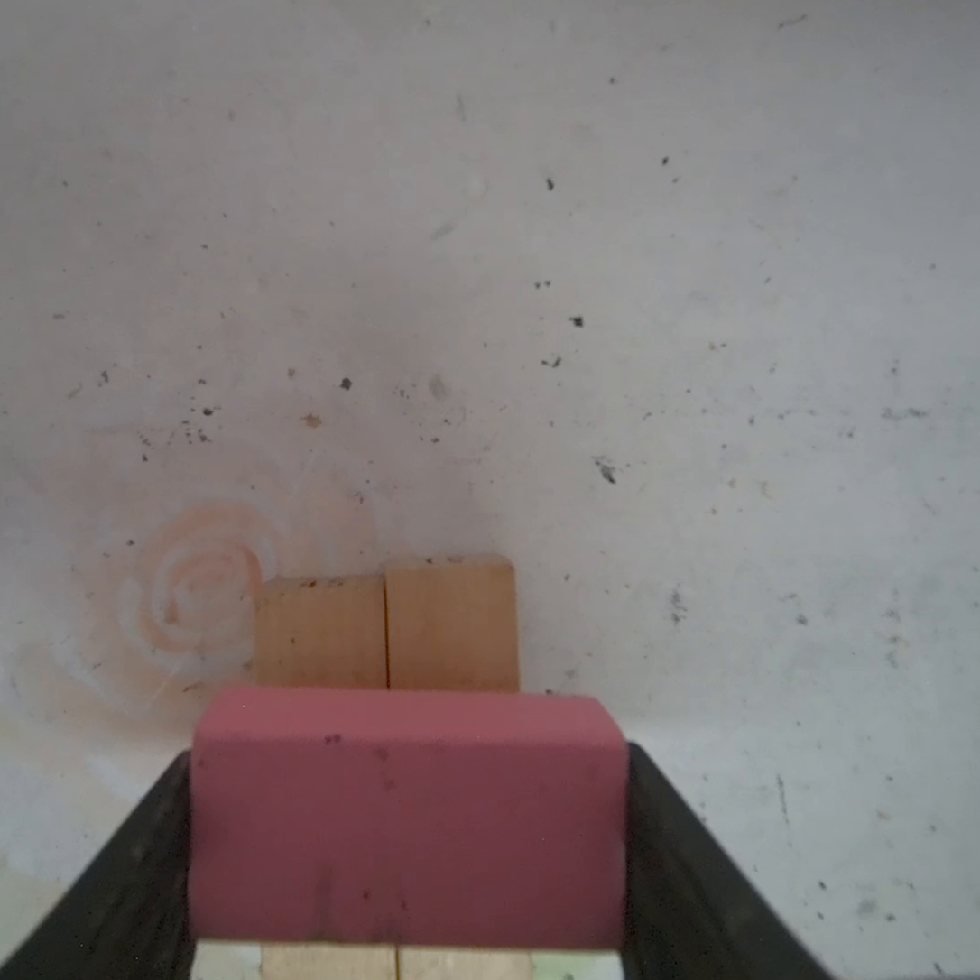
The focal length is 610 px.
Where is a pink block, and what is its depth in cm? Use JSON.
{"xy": [391, 815], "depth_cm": 8.4}
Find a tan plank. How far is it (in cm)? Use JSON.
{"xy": [451, 597], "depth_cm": 11.4}
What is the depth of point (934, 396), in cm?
13.4
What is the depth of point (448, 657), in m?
0.113
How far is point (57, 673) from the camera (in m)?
0.125
